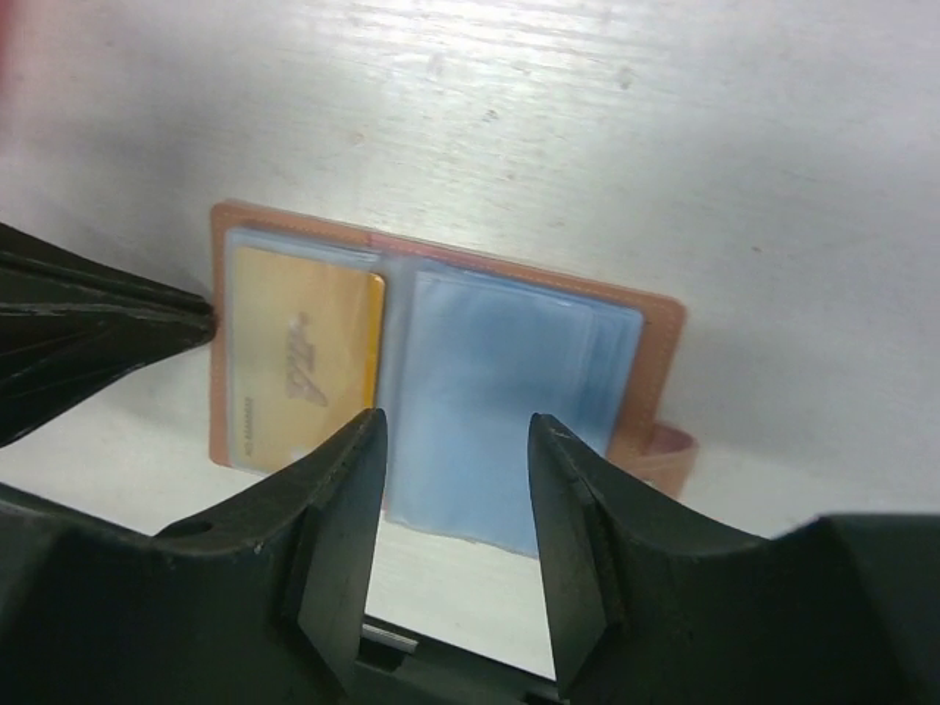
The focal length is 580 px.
The gripper needs to line up with the card holder at pixel x=478, y=344; what side-to-side move does that take?
Looks like 0.007 meters to the right.

Say the depth of the card holder at pixel x=478, y=344.
Somewhere near 0.192 meters.

